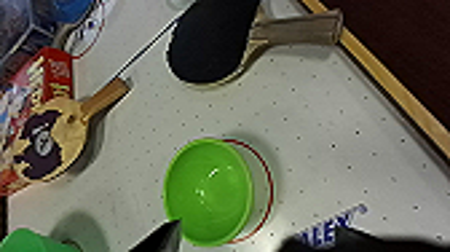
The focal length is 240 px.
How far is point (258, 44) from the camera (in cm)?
29.9
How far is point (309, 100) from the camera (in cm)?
27.2
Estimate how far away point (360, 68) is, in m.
0.252
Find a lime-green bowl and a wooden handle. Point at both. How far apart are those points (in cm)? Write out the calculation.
Lime-green bowl: pixel (207, 186), depth: about 30.5 cm
Wooden handle: pixel (113, 89), depth: about 42.9 cm
Difference across the image: about 22.4 cm
Depth difference = 42.9 - 30.5 = 12.4 cm
Distance = sqrt(difference across the image^2 + depth difference^2) = sqrt(22.4^2 + 12.4^2) = 25.6 cm
